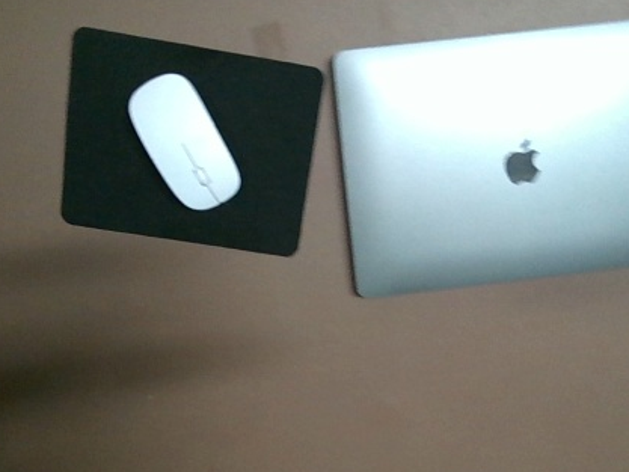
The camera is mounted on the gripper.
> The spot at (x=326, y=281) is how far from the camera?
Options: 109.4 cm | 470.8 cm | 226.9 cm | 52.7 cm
52.7 cm
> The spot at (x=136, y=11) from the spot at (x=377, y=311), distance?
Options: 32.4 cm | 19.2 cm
32.4 cm
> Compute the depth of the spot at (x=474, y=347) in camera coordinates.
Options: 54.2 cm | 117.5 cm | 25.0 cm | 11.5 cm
54.2 cm
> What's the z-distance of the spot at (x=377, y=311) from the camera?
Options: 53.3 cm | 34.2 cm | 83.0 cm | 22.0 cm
53.3 cm
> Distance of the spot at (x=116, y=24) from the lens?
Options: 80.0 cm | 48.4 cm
48.4 cm
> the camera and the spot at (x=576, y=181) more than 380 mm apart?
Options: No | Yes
Yes
